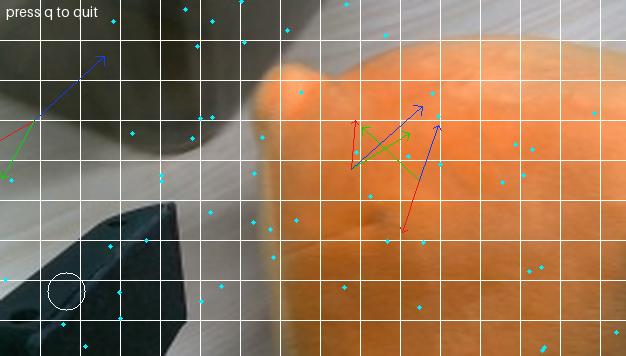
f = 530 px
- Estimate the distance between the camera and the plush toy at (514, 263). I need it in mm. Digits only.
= 100
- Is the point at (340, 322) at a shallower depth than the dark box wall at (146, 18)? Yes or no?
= yes
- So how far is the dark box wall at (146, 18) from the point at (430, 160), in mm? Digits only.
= 98
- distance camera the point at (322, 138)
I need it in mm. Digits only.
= 134
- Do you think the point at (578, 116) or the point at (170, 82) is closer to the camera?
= point at (578, 116)
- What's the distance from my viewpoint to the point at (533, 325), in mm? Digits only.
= 96
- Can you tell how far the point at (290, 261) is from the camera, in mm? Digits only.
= 116
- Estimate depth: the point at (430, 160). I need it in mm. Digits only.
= 127
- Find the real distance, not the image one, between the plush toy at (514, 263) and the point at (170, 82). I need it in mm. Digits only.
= 136
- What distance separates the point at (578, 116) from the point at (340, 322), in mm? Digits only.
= 74
